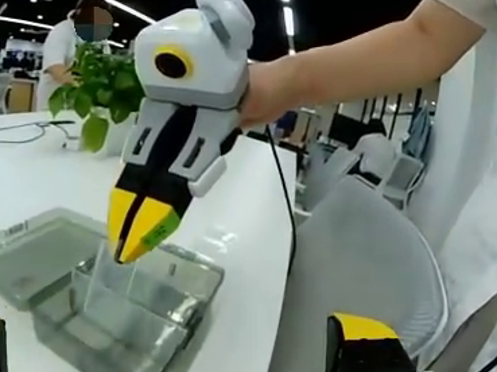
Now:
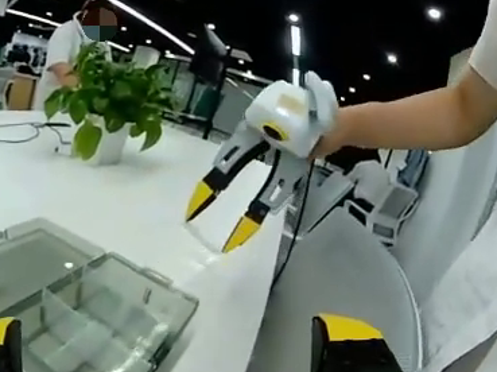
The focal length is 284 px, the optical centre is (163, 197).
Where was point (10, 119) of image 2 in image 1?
[14, 121]
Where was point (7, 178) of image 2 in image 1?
[20, 175]
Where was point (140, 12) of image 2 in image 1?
[132, 7]
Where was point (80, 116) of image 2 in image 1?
[85, 110]
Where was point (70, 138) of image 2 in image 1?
[77, 132]
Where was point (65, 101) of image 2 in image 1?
[69, 97]
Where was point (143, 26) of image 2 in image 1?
[136, 20]
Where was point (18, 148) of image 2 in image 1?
[25, 148]
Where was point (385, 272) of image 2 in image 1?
[399, 230]
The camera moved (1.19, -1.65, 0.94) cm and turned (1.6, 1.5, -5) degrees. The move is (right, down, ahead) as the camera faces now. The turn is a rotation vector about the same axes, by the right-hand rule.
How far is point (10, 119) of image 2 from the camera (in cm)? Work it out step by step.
In image 1: (14, 121)
Lens distortion: too large to triangulate
Depth by eye: about 94.0 cm
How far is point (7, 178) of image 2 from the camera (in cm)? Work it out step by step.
In image 1: (20, 175)
Lens distortion: too large to triangulate
Depth by eye: about 49.5 cm
